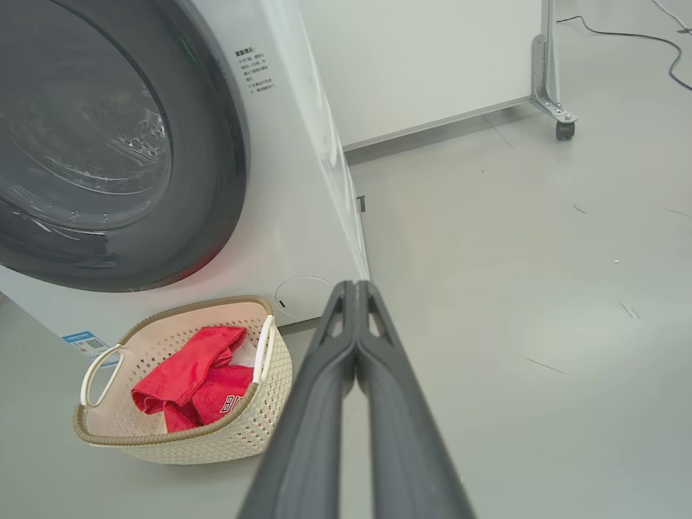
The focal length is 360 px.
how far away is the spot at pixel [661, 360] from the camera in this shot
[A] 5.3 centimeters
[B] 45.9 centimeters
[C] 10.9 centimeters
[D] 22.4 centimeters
[B] 45.9 centimeters
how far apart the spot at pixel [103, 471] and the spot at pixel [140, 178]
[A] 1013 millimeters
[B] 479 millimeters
[B] 479 millimeters
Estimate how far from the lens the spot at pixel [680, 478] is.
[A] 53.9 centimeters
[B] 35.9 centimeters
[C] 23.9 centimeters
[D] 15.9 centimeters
[B] 35.9 centimeters
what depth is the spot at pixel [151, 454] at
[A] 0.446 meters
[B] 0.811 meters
[A] 0.446 meters
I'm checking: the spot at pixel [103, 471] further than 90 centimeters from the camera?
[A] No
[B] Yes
[A] No
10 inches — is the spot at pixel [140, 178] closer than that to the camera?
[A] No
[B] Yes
[A] No
